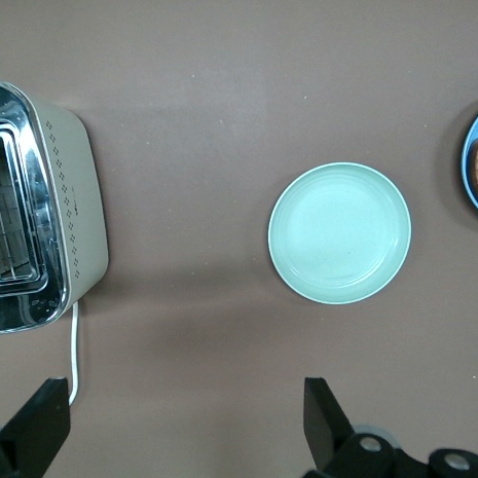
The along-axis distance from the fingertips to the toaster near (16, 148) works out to 22.2 cm.
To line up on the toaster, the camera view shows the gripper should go up.
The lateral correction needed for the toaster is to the left.
